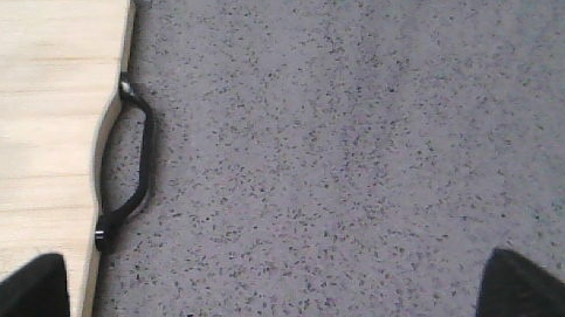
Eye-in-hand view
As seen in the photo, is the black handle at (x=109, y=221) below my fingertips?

no

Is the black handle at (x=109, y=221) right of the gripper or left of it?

left

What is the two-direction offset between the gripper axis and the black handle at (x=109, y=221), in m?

left by 0.084 metres and down by 0.067 metres

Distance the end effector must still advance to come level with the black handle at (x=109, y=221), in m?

0.151 metres

